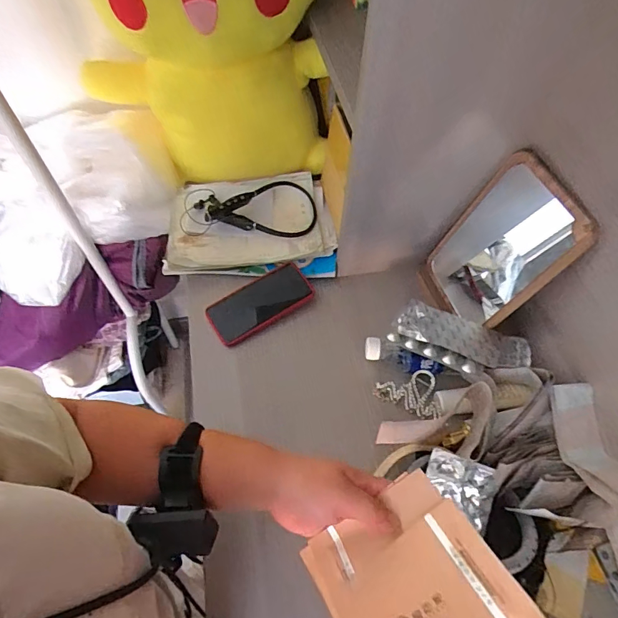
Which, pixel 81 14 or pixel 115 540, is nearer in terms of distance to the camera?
pixel 115 540

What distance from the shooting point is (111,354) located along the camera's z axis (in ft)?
3.352

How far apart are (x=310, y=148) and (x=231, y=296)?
11.83 inches

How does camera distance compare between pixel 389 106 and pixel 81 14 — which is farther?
pixel 81 14

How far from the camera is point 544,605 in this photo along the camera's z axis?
45.7 cm

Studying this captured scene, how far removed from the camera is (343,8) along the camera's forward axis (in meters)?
0.651

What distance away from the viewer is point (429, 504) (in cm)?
36.9

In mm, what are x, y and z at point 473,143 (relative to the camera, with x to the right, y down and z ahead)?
(209, -211, 534)

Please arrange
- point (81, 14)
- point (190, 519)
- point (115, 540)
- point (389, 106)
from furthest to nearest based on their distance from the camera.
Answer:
point (81, 14) → point (389, 106) → point (190, 519) → point (115, 540)

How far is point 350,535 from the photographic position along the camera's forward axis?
15.44 inches

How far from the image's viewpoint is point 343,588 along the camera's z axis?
367 mm

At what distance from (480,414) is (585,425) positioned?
5.03 inches

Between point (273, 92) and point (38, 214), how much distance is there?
49.1 centimetres

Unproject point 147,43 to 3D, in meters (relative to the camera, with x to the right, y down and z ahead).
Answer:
(-0.224, -0.368, 0.582)

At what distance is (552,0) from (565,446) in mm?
479

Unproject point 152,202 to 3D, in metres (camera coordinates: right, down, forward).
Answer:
(-0.282, -0.191, 0.756)

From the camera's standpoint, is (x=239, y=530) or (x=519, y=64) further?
(x=239, y=530)

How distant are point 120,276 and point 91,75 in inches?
14.77

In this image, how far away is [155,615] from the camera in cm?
32.6

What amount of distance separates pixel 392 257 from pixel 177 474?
46.8cm

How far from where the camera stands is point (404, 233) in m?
0.655

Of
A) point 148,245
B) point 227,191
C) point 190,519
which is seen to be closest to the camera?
point 190,519

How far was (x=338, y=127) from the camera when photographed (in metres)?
0.715
